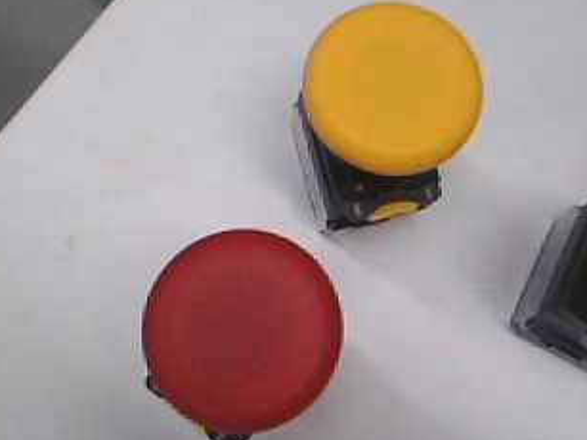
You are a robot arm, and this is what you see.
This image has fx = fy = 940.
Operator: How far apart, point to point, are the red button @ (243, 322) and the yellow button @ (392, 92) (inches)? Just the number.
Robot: 2.2
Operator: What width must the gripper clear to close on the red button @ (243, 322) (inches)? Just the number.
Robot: 1.5
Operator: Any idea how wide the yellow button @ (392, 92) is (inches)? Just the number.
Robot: 1.4
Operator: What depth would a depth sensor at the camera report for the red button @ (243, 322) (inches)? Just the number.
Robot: 7.0
